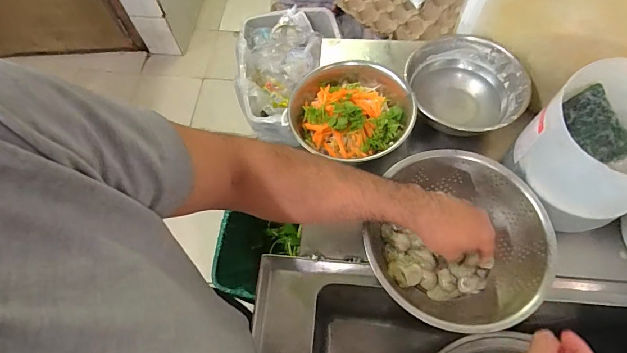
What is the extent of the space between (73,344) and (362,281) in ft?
1.208

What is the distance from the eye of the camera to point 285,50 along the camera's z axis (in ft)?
3.390

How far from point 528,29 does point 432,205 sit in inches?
12.36

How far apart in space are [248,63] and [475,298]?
0.877 metres

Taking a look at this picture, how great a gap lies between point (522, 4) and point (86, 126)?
0.536 metres

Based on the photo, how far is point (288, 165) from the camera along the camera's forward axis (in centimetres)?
36.2

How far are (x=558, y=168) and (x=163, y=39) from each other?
1.634 metres

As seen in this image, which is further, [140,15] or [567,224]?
[140,15]

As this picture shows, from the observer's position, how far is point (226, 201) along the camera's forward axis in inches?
14.37

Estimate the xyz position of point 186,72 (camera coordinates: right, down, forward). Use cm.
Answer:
(-57.6, -47.1, 170.8)

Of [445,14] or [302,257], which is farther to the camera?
[445,14]

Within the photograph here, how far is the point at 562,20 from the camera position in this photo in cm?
47.8

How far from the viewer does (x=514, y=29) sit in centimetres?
53.4

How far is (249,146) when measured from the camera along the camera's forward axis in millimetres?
356

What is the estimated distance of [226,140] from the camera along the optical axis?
34.4 centimetres

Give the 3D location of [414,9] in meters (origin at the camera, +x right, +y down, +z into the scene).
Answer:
(0.219, -0.361, 0.816)

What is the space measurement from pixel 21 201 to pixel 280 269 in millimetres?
356

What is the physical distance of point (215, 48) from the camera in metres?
1.747

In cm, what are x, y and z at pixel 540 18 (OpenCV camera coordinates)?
(29.9, -20.7, 49.6)

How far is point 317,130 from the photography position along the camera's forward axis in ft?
1.706

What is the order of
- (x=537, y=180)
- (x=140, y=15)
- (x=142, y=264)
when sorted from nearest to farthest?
(x=142, y=264) → (x=537, y=180) → (x=140, y=15)

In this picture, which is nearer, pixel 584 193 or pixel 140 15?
pixel 584 193

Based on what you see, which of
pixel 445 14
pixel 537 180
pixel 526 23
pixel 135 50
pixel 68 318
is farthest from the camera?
pixel 135 50
